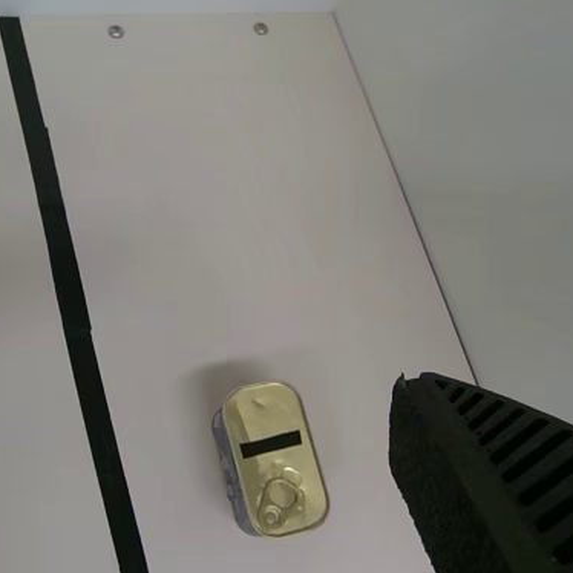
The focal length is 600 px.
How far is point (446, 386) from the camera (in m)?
0.106
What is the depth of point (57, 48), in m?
0.512
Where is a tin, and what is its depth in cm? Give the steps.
Position in the image: (273, 461)
Endpoints: (250, 385), (289, 535)
Span in the image = sqrt((289 - 250)**2 + (535 - 385)**2) = 155 px
Real span ~ 10.0 cm
Depth = focal length * real span / span in the image = 600 * 10.0 / 155 = 38.7 cm
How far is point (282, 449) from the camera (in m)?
0.400
